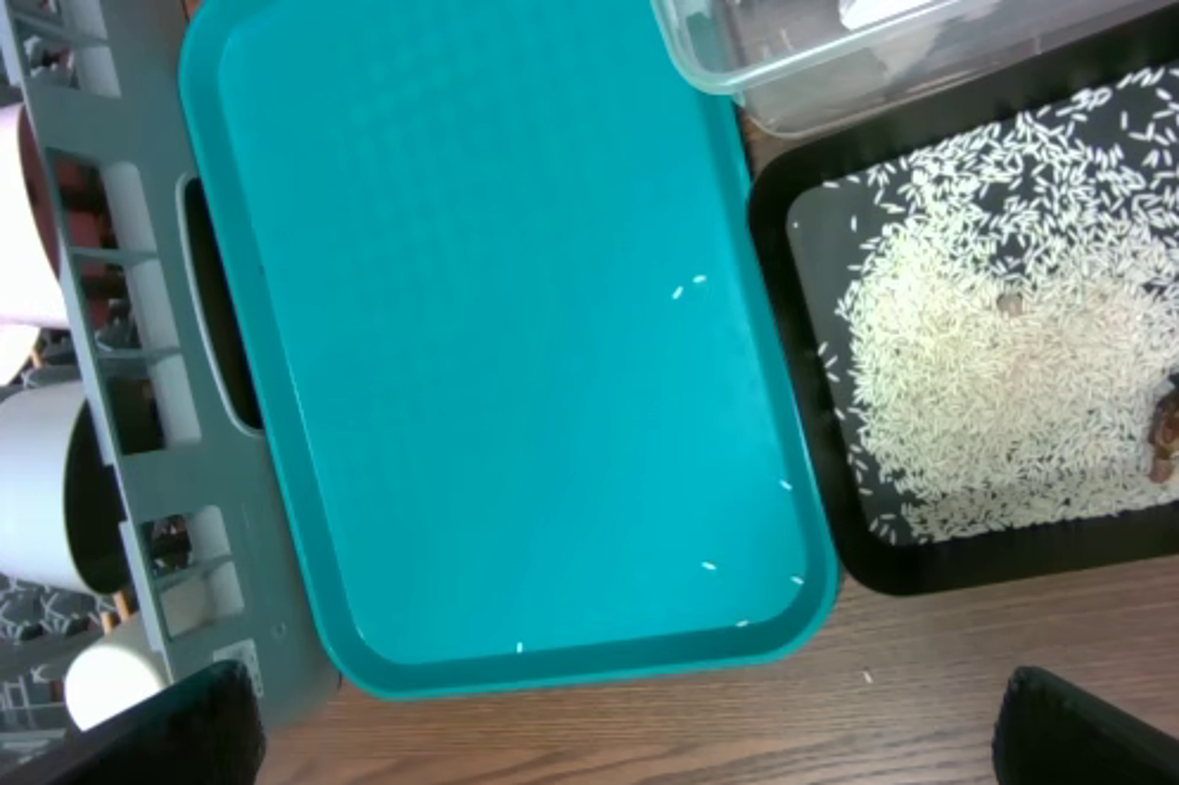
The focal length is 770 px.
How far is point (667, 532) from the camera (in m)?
0.38
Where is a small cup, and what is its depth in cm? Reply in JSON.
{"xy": [43, 494], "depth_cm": 35.2}
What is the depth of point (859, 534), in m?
0.34
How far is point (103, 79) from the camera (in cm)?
40.0
